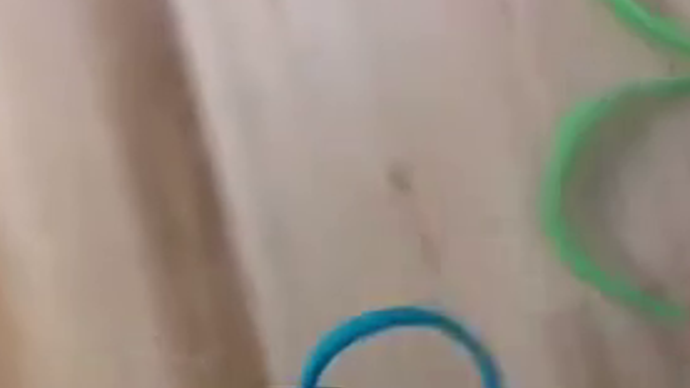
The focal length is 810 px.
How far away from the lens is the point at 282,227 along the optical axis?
0.144m

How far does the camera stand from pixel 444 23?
0.483 ft

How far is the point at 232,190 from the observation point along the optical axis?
145 millimetres

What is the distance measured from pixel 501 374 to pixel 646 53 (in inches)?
2.35

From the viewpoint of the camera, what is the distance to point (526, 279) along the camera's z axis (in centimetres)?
14.4

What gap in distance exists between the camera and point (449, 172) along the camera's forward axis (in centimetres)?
14.5

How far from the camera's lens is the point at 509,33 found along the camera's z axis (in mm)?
147

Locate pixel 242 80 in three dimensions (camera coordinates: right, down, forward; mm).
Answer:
(-19, -20, 146)

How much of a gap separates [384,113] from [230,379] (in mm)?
55

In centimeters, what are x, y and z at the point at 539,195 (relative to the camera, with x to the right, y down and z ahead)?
(3.3, 0.1, 14.5)

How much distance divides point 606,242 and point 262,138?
0.203ft

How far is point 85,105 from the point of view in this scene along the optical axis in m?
0.146

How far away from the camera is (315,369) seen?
5.60 inches

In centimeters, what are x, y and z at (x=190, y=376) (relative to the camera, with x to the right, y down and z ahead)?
(-2.8, 3.3, 14.2)

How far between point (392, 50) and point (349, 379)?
58 mm

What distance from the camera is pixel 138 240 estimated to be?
0.473ft
